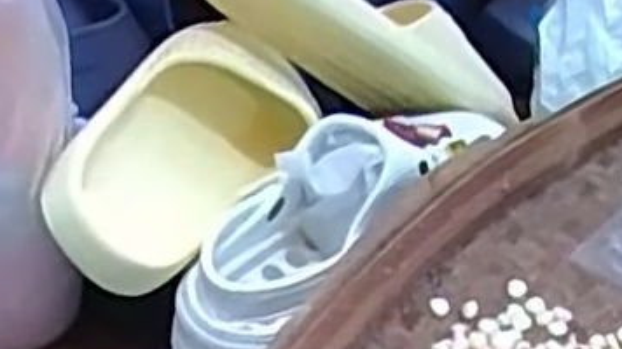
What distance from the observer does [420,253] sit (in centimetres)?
56.0

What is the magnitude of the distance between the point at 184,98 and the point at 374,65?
129 mm

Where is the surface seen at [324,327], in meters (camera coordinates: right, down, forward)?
(0.006, 0.068, 0.498)

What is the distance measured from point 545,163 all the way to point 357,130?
0.114 metres

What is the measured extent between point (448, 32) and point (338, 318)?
0.841ft

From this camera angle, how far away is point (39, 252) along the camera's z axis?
558mm

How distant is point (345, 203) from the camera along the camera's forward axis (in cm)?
60.1

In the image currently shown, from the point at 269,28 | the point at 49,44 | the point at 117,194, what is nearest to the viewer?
the point at 49,44

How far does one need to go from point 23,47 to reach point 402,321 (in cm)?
22.6

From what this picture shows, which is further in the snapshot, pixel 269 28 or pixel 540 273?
pixel 269 28

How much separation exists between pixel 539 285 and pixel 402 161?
103 mm

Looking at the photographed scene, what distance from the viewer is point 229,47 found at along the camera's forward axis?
0.659 meters

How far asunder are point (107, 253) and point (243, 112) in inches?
7.31

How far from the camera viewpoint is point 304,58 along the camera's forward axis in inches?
27.75

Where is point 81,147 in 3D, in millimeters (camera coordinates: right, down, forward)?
(-113, -13, 561)

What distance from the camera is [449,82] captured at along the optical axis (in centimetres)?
71.9

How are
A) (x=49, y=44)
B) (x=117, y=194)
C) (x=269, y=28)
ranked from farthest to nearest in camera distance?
(x=269, y=28) > (x=117, y=194) > (x=49, y=44)

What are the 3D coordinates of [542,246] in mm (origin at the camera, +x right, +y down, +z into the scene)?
(131, 41, 632)

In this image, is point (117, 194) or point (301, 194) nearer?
point (117, 194)

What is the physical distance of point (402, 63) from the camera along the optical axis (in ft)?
2.310

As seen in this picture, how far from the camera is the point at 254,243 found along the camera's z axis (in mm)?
608

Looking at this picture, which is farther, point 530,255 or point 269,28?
point 269,28

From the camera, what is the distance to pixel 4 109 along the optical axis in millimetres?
494
